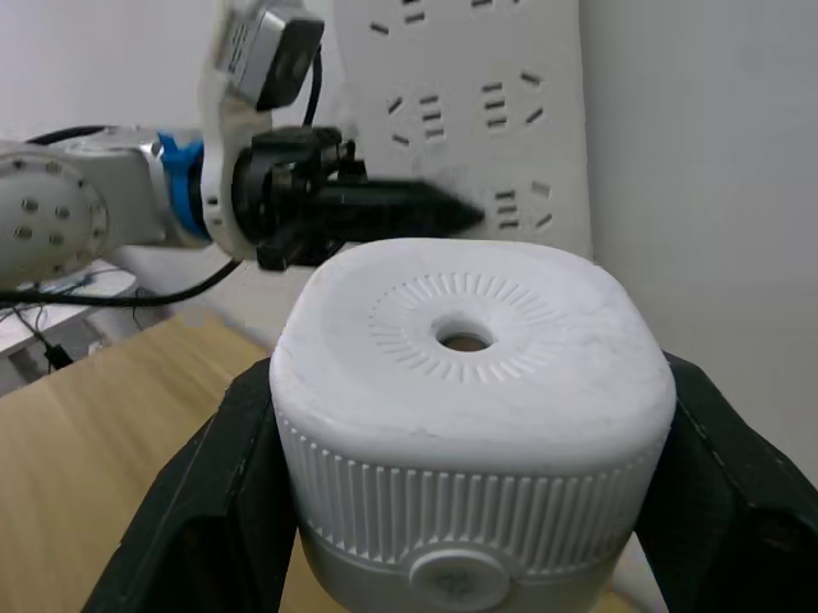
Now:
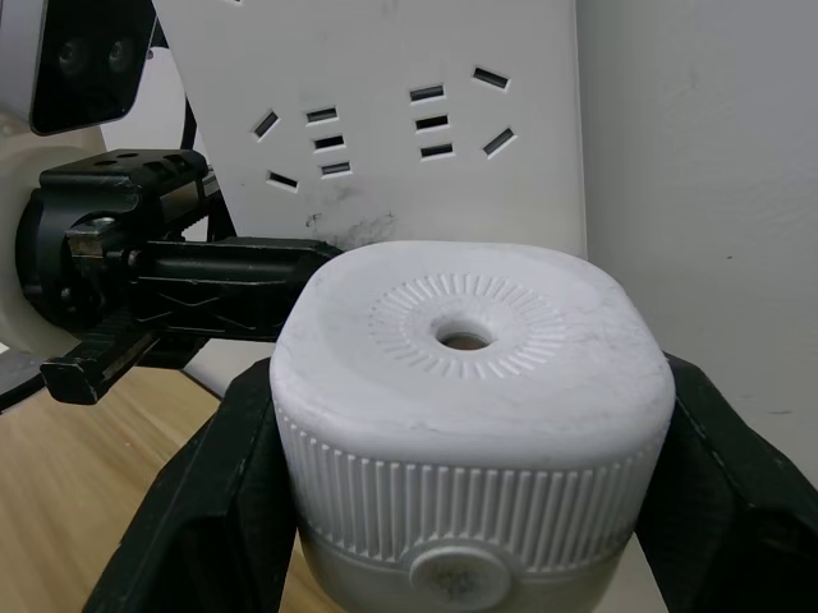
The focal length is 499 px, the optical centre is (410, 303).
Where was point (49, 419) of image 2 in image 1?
[128, 361]
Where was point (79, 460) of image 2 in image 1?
[153, 393]
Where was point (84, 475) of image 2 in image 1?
[158, 405]
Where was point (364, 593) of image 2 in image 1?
on the gripper
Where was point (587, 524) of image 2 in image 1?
on the gripper
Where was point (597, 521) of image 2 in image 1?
on the gripper
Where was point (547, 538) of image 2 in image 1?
on the gripper
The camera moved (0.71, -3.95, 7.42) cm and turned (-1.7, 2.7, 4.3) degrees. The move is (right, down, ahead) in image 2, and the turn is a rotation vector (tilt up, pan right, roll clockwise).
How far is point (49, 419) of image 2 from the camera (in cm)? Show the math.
Match in image 1: (128, 361)
Lens distortion: small
Without the rotation = (128, 361) rotated by (1.7, -2.7, -4.3) degrees = (102, 370)
Shift in x = 102 - 49 = 53 px
Pixels from centre = 102 - 410 = -308 px
Depth = (focal length · move right - pixels from centre · move ahead) / shift = (499 · 0.71 - (-308) · 7.42) / 53 = (354.29 - (-2285.36)) / 53 = 2639.65 / 53 = 49.8 cm
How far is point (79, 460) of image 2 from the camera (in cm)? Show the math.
Match in image 1: (153, 393)
Lens distortion: small
Without the rotation = (153, 393) rotated by (1.7, -2.7, -4.3) degrees = (131, 400)
Shift in y = 400 - 460 = -60 px
Pixels from centre = 400 - 303 = 97 px
Depth = (focal length · move down - pixels from centre · move ahead) / shift = (499 · (-3.95) - 97 · 7.42) / (-60) = (-1971.05 - 719.74) / (-60) = -2690.79 / (-60) = 44.8 cm
